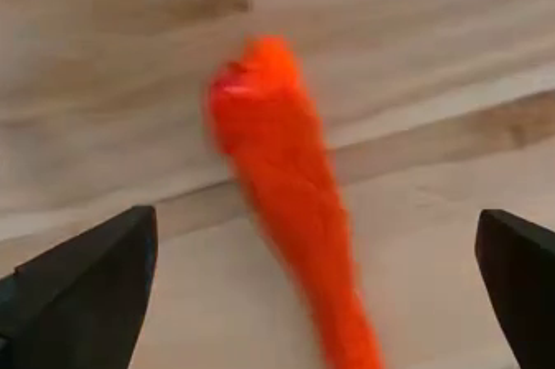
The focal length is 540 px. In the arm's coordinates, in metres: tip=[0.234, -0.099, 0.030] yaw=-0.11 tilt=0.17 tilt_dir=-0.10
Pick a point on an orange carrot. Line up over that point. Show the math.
Orange carrot: at (264, 117)
Going straight down, the gripper lands at: (294, 163)
Offset right in the picture ≈ -0.008 m
Offset up in the picture ≈ 0.013 m
Picture right, in the arm's axes = (cos(yaw), sin(yaw)) = (cos(-0.11), sin(-0.11)) = (0.994, -0.110)
Picture up, in the arm's axes = (-sin(yaw), cos(yaw)) = (0.110, 0.994)
Move = offset right * picture right + offset up * picture up = -0.008 * (0.994, -0.110) + 0.013 * (0.110, 0.994) = (-0.007, 0.014) m
Target = tip + move = (0.234, -0.099) + (-0.007, 0.014) = (0.227, -0.085) m
Distance to move = sqrt((-0.007)^2 + 0.014^2) = 0.016 m
Lined up to begin with (within 0.02 m)? 0.016 < 0.02, so yes
